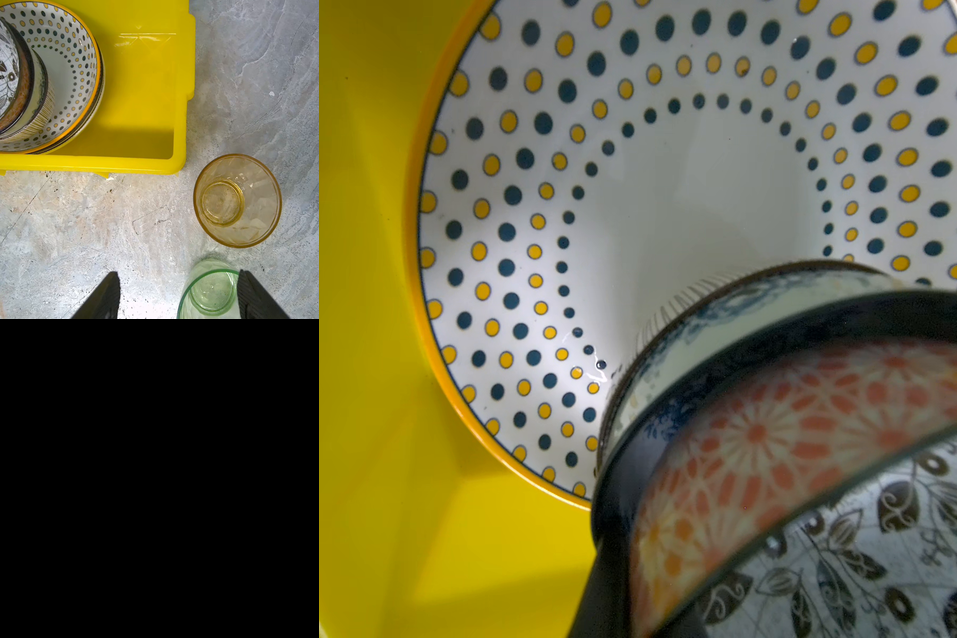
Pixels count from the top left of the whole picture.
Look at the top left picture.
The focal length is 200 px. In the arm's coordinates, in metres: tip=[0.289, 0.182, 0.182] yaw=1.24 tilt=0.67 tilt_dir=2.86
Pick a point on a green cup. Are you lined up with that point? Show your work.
Green cup: at (210, 294)
Where the gripper would land, going straight down: (181, 238)
Offset right in the image ≈ 0.037 m
Offset up in the image ≈ -0.067 m
Image right, in the arm's axes = (cos(yaw), sin(yaw)) = (cos(1.24), sin(1.24)) = (0.325, 0.946)
Image up, in the arm's axes = (-sin(yaw), cos(yaw)) = (-0.946, 0.325)
Move = offset right × image right + offset up × image up = 0.037 × (0.325, 0.946) + (-0.067) × (-0.946, 0.325) = (0.075, 0.013) m
Goal = tip + move = (0.289, 0.182) + (0.075, 0.013) = (0.364, 0.195) m
Distance to move = √(0.075² + 0.013²) = 0.076 m
Lined up (within 0.02 m)? 0.076 ≥ 0.02, so no
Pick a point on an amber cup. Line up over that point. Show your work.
Amber cup: at (238, 199)
Where the gripper would land, going straight down: (181, 238)
Offset right in the image ≈ 0.080 m
Offset up in the image ≈ 0.048 m
Image right, in the arm's axes = (cos(yaw), sin(yaw)) = (cos(1.24), sin(1.24)) = (0.325, 0.946)
Image up, in the arm's axes = (-sin(yaw), cos(yaw)) = (-0.946, 0.325)
Move = offset right × image right + offset up × image up = 0.080 × (0.325, 0.946) + 0.048 × (-0.946, 0.325) = (-0.019, 0.091) m
Goal = tip + move = (0.289, 0.182) + (-0.019, 0.091) = (0.270, 0.273) m
Distance to move = √((-0.019)² + 0.091²) = 0.093 m
Lined up to begin with (within 0.02 m)? 0.093 ≥ 0.02, so no
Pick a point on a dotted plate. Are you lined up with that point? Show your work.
Dotted plate: at (72, 60)
Where the gripper would land, going straight down: (181, 238)
Offset right in the image ≈ -0.153 m
Offset up in the image ≈ 0.234 m
Image right, in the arm's axes = (cos(yaw), sin(yaw)) = (cos(1.24), sin(1.24)) = (0.325, 0.946)
Image up, in the arm's axes = (-sin(yaw), cos(yaw)) = (-0.946, 0.325)
Move = offset right × image right + offset up × image up = -0.153 × (0.325, 0.946) + 0.234 × (-0.946, 0.325) = (-0.271, -0.069) m
Goal = tip + move = (0.289, 0.182) + (-0.271, -0.069) = (0.018, 0.113) m
Distance to move = √((-0.271)² + (-0.069)²) = 0.280 m
Lined up (within 0.02 m)? 0.280 ≥ 0.02, so no
